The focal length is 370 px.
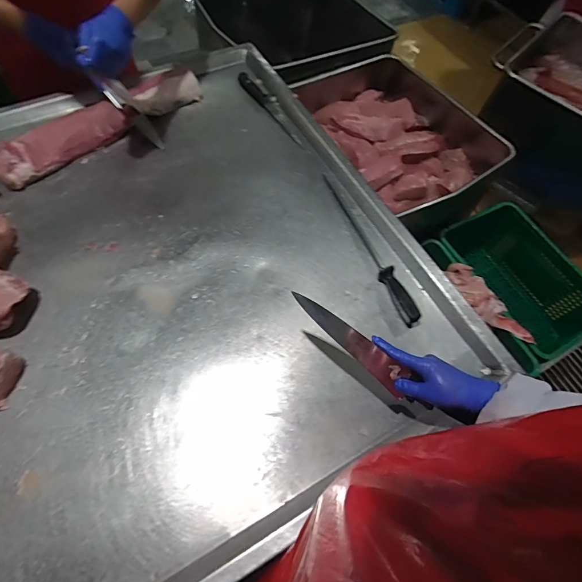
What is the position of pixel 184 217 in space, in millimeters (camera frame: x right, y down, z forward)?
(-245, -169, 844)

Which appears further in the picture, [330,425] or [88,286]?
[88,286]

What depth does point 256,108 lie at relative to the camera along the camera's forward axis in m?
1.02

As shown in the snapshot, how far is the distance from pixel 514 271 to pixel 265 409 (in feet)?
4.76

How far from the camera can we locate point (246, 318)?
2.411 feet

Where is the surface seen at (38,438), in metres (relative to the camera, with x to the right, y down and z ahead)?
(-0.425, 0.248, 0.632)

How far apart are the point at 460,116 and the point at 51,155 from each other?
1.40 m

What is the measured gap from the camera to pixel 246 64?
3.481 ft

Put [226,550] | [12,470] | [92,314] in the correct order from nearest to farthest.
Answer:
[226,550] < [12,470] < [92,314]

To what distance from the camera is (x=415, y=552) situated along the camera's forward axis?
248 millimetres

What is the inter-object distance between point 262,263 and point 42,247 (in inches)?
18.75

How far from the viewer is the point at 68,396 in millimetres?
661

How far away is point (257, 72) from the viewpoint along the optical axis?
3.462ft

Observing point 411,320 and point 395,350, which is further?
point 411,320

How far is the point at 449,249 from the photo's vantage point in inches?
52.63

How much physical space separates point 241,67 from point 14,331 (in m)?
0.89

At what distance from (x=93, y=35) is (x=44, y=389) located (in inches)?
26.78

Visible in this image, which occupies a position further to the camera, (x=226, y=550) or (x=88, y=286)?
(x=88, y=286)

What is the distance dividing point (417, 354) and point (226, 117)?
765mm

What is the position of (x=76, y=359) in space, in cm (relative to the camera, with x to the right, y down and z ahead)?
(-39.7, 12.6, 69.2)

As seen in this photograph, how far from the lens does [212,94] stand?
101.5cm

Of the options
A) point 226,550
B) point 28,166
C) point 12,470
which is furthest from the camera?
point 28,166

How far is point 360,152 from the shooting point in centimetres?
133.6
